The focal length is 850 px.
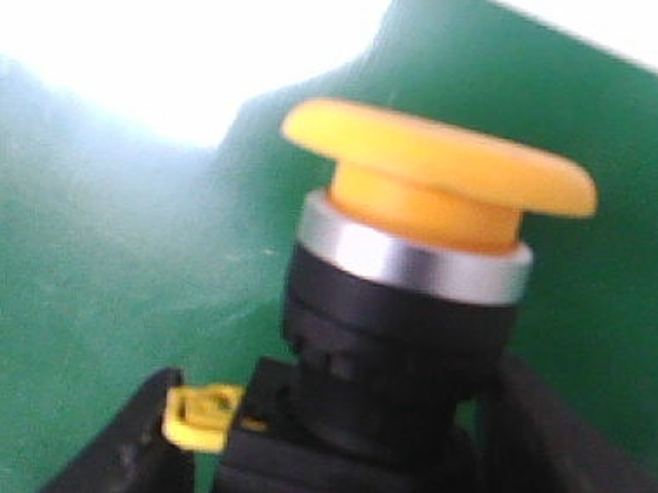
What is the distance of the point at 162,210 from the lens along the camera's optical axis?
0.574ft

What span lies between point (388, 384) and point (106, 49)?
10.5cm

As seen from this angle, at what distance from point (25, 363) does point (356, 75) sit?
0.297ft

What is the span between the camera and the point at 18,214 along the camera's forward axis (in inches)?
6.85

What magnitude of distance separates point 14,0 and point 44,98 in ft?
0.07

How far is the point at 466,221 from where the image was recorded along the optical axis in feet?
0.32

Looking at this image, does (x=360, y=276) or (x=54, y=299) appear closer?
(x=360, y=276)

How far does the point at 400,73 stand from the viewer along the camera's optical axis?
17.1 centimetres

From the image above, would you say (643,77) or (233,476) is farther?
(643,77)

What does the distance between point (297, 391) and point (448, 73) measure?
91 millimetres

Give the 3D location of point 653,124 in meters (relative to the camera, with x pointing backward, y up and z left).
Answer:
(-0.173, 0.025, -0.067)

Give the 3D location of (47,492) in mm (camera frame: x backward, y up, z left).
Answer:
(-85, -24, 27)

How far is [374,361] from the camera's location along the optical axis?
0.312 ft

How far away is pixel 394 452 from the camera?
0.321ft

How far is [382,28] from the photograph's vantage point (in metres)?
0.17

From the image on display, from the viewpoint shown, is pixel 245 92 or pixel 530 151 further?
pixel 245 92

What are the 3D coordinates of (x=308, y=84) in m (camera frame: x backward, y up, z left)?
(-0.171, 0.033, 0.004)

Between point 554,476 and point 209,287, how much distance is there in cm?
10.4

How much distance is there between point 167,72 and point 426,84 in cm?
5.3

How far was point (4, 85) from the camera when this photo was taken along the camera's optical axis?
17.0cm

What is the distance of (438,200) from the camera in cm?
9.6
